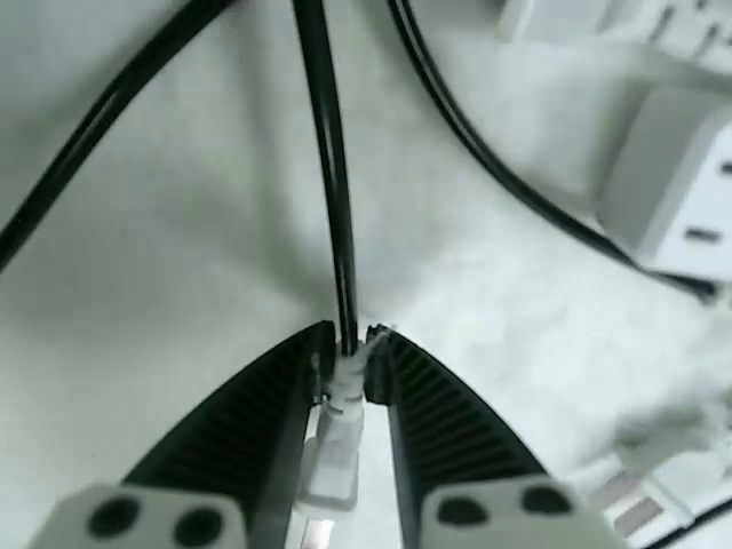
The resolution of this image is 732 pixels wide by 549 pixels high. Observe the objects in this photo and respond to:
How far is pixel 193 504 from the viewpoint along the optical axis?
7.4 centimetres

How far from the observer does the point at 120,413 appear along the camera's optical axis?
142mm

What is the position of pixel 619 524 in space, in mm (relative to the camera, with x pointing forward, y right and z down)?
(157, 74, 76)

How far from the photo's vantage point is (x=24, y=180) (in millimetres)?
111

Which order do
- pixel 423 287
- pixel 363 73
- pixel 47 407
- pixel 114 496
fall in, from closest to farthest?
1. pixel 114 496
2. pixel 363 73
3. pixel 423 287
4. pixel 47 407

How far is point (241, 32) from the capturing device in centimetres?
9.7

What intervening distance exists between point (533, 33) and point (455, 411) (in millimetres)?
67

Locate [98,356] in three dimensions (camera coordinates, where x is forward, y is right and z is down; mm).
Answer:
(133, -71, 21)

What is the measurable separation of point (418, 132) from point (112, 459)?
0.127m

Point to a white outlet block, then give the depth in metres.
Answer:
(676,189), 0.087 metres

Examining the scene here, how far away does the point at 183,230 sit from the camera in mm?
116

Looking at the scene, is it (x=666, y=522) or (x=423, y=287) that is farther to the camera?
(x=666, y=522)

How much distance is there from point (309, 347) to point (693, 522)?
5.14 inches

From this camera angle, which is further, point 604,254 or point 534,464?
point 604,254

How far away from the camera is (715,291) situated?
0.387 ft

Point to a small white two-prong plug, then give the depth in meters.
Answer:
(332, 452), 0.121 meters

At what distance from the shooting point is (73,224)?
0.115 metres

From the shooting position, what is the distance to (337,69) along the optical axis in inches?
3.90

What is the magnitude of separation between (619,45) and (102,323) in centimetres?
12.9
